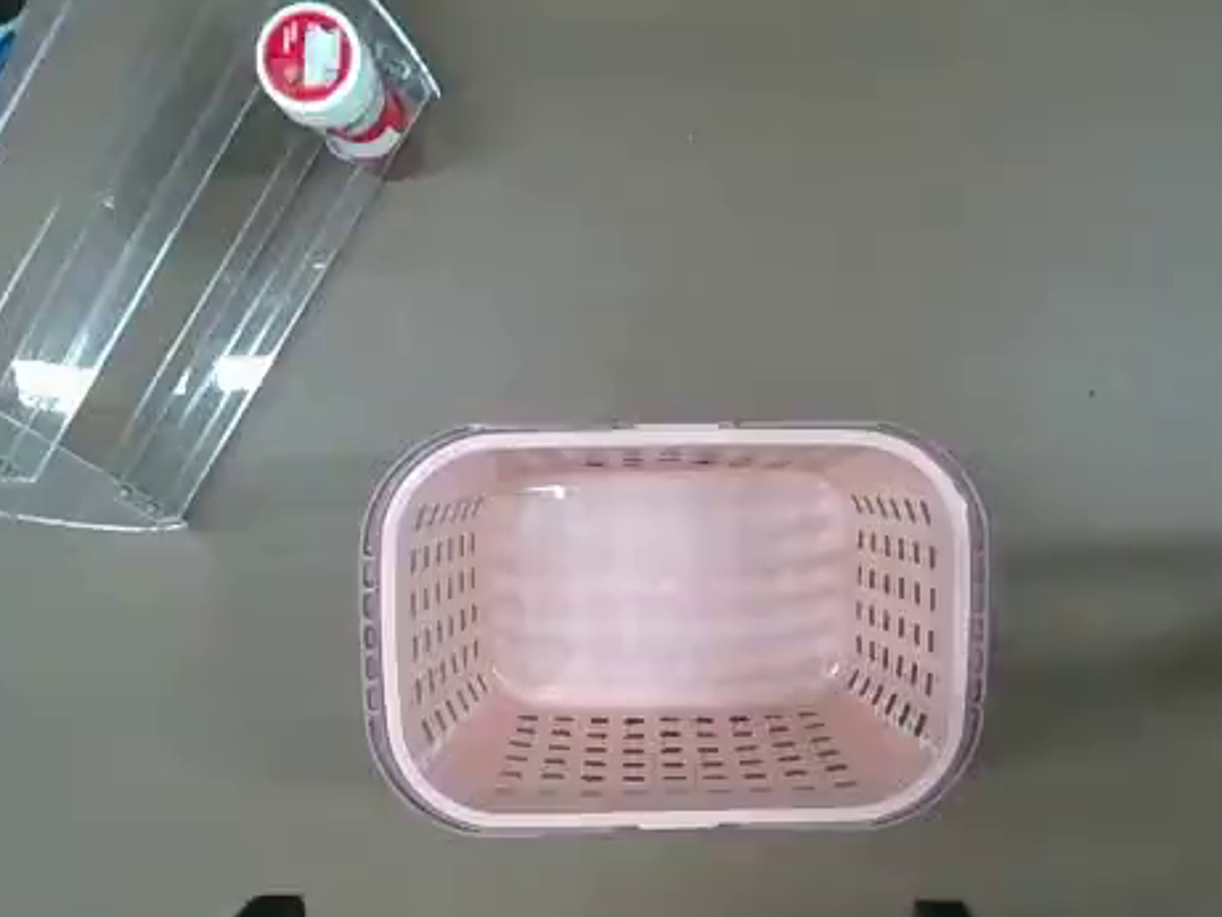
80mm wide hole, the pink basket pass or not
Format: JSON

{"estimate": false}

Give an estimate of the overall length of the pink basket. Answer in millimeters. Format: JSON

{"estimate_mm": 298}

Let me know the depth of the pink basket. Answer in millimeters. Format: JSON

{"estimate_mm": 666}

